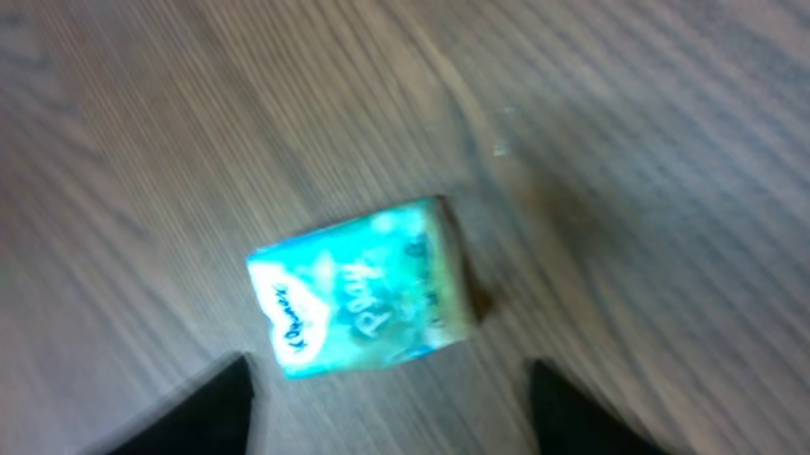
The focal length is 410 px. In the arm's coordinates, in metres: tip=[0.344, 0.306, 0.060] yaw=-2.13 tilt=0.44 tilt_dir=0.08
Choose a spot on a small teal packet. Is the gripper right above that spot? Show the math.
Small teal packet: at (358, 285)
Spot straight below the gripper: (435, 323)
Gap right in the image ~ -0.026 m
Gap up in the image ~ 0.012 m
Image right, in the arm's axes = (cos(yaw), sin(yaw)) = (cos(-2.13), sin(-2.13)) = (-0.531, -0.848)
Image up, in the arm's axes = (-sin(yaw), cos(yaw)) = (0.848, -0.531)
Move = gap right * image right + gap up * image up = -0.026 * (-0.531, -0.848) + 0.012 * (0.848, -0.531) = (0.024, 0.016) m
Target = tip + move = (0.344, 0.306) + (0.024, 0.016) = (0.368, 0.322) m
Distance to move = sqrt(0.024**2 + 0.016**2) = 0.029 m
Lined up (within 0.02 m)? 0.029 >= 0.02, so no
